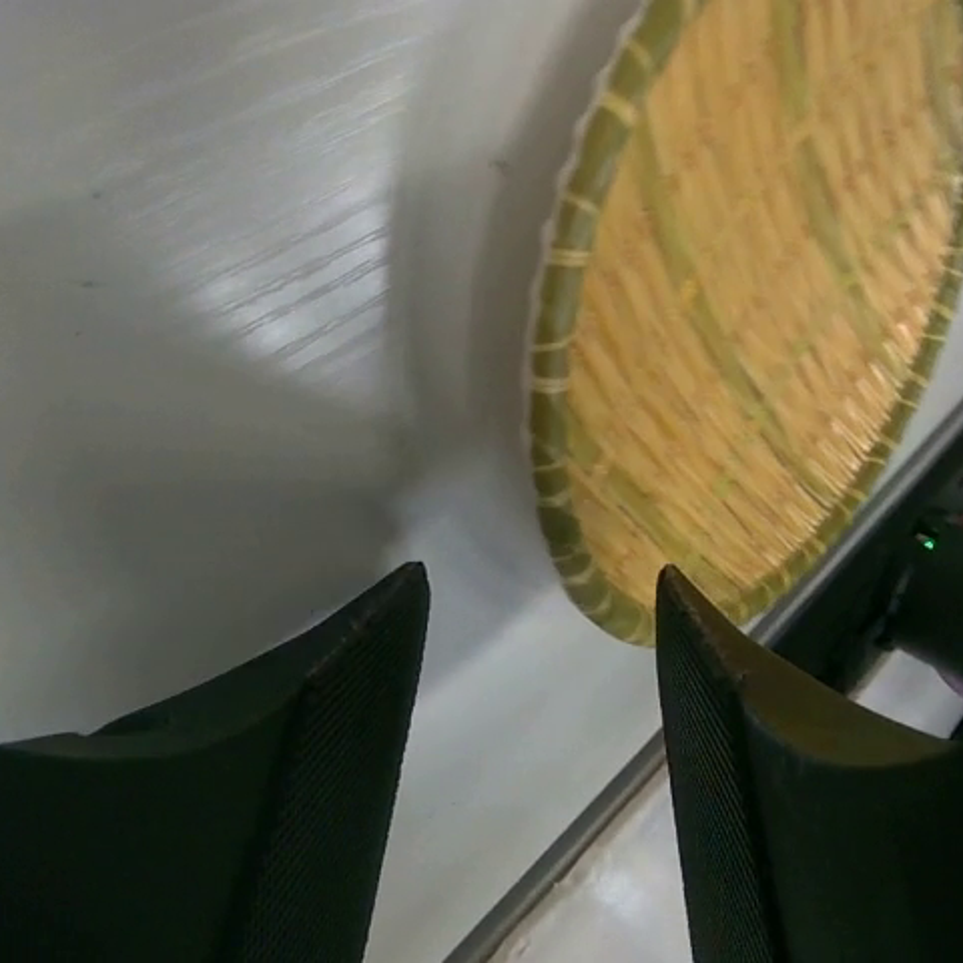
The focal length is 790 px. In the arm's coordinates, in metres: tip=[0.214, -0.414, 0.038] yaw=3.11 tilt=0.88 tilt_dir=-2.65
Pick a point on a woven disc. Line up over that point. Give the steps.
Woven disc: at (761, 231)
Going straight down, the gripper lands at: (465, 536)
Error right in the picture ≈ 0.081 m
Error up in the picture ≈ 0.053 m
Picture right, in the arm's axes = (cos(yaw), sin(yaw)) = (cos(3.11), sin(3.11)) = (-1.000, 0.032)
Picture up, in the arm's axes = (-sin(yaw), cos(yaw)) = (-0.032, -1.000)
Move = error right * picture right + error up * picture up = 0.081 * (-1.000, 0.032) + 0.053 * (-0.032, -1.000) = (-0.083, -0.050) m
Target = tip + move = (0.214, -0.414) + (-0.083, -0.050) = (0.131, -0.464) m
Distance to move = sqrt((-0.083)^2 + (-0.050)^2) = 0.097 m
Already lined up (within 0.02 m)? 0.097 >= 0.02, so no
